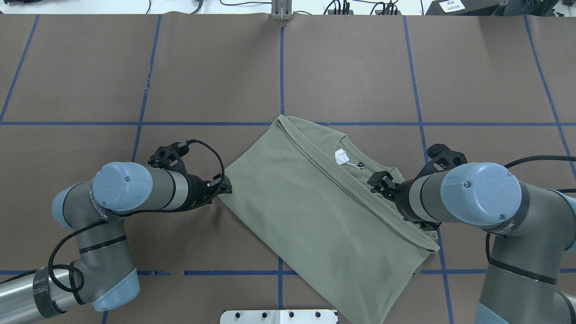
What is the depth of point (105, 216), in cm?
52.7
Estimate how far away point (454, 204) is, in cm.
39.4
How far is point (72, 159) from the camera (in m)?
0.855
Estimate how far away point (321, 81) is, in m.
0.950
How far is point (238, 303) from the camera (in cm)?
73.2
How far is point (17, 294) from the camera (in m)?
0.477
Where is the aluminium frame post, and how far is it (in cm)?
(281, 10), 99.1 cm
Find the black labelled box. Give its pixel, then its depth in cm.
(447, 7), 110.0 cm
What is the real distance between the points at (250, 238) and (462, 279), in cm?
52.5
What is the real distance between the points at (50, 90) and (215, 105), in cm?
49.3
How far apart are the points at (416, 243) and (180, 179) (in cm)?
56.7
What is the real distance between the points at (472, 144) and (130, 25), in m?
1.111
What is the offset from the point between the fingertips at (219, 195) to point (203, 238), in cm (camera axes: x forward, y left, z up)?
-0.6, 4.0, -10.9
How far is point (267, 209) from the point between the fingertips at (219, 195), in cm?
12.4
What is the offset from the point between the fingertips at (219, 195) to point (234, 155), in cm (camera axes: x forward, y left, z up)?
7.1, -2.5, 10.1
